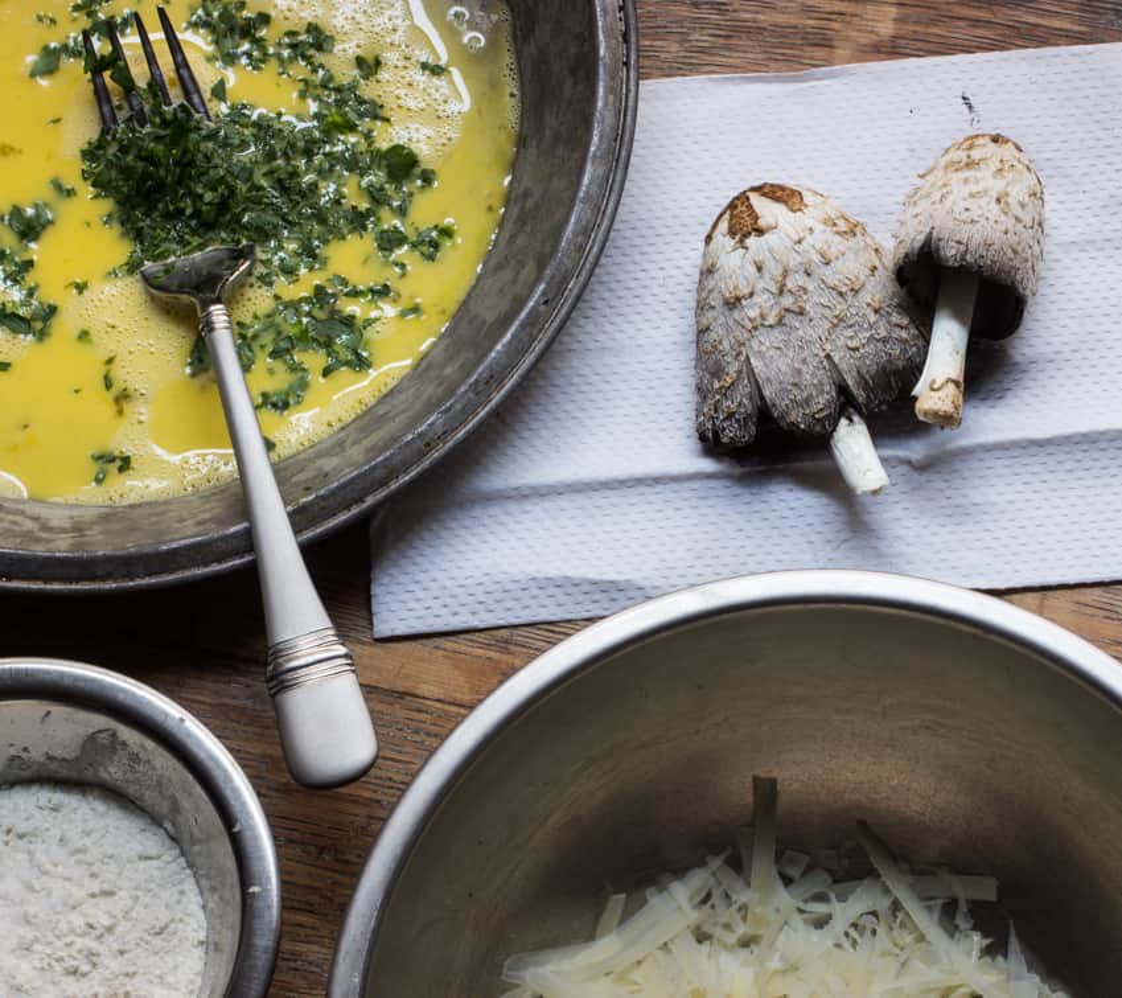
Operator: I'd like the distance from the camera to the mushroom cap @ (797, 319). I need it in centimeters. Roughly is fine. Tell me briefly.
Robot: Measured from the camera, the mushroom cap @ (797, 319) is 50 cm away.
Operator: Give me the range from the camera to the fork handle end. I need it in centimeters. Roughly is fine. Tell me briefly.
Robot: Relative to the camera, the fork handle end sits at a depth of 47 cm.
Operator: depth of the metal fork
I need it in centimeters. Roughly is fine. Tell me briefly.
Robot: In camera coordinates, the metal fork has a depth of 48 cm.
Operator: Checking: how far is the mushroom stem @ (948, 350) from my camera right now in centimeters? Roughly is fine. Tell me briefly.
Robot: The mushroom stem @ (948, 350) appears at a camera distance of 50 cm.
